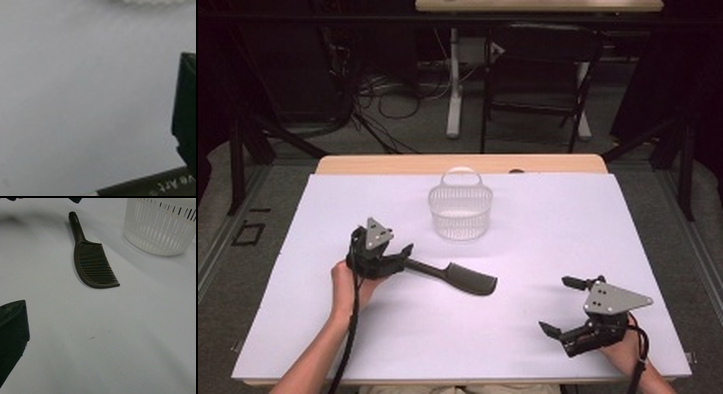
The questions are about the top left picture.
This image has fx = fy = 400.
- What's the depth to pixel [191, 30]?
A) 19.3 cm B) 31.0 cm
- A)
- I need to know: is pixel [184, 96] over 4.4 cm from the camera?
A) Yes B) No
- A)
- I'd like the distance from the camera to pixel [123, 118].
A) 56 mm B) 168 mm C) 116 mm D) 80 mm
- B)
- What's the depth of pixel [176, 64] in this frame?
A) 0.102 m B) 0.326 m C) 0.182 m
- C)
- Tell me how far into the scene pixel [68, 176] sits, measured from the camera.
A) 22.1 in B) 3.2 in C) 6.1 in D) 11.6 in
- C)
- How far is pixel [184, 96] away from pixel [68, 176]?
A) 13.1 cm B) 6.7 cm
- B)
